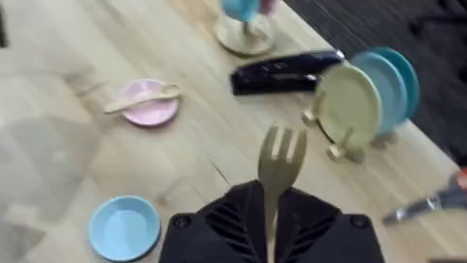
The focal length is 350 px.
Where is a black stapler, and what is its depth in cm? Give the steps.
Location: (286, 73)
Opposite edges: (230, 77), (323, 70)
Apparent size = √((323 - 230)² + (77 - 70)²) = 93 px
Real size ≈ 14.4 cm
Distance = focal length · real size / apparent size = 350 · 14.4 / 93 = 54.2 cm
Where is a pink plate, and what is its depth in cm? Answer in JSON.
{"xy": [153, 114], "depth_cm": 49.6}
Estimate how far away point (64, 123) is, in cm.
47.2
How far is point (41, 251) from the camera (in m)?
0.397
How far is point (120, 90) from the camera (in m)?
0.511
